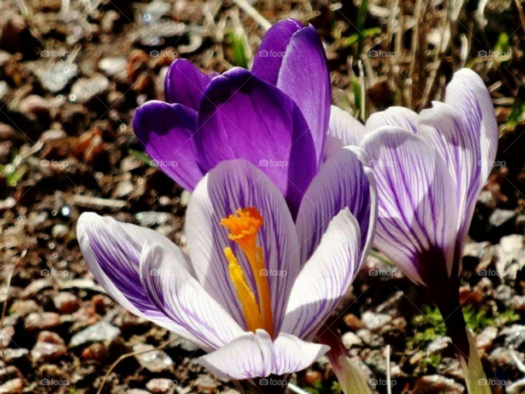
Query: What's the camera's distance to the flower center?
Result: 9.5 in.
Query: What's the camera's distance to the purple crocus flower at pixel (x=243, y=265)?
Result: 9.9 in.
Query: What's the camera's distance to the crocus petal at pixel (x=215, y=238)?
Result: 9.8 in.
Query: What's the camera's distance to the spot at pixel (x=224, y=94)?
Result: 9.0 in.
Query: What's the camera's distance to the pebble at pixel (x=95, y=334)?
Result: 13.0 in.
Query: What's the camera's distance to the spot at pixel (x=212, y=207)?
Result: 9.7 in.
